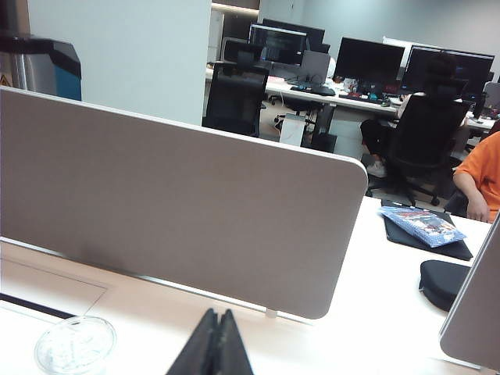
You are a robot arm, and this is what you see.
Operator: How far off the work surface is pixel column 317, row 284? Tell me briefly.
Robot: It's 10.9 centimeters up.
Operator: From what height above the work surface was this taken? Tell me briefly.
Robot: The camera is at 51.1 centimeters.
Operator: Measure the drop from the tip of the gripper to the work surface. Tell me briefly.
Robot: The tips are 43.7 centimeters up.
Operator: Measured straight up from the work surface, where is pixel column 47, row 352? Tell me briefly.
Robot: Its height is 10.8 centimeters.
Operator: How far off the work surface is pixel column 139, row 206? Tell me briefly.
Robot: It's 17.9 centimeters up.
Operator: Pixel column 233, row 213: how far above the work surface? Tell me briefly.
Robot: It's 20.9 centimeters up.
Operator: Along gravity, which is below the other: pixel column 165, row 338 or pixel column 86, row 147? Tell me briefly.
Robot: It's pixel column 165, row 338.
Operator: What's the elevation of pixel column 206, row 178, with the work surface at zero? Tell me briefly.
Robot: It's 26.4 centimeters up.
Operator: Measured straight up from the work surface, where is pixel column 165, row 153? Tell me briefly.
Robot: It's 29.3 centimeters up.
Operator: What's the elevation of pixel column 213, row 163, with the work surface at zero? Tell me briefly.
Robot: Its height is 29.5 centimeters.
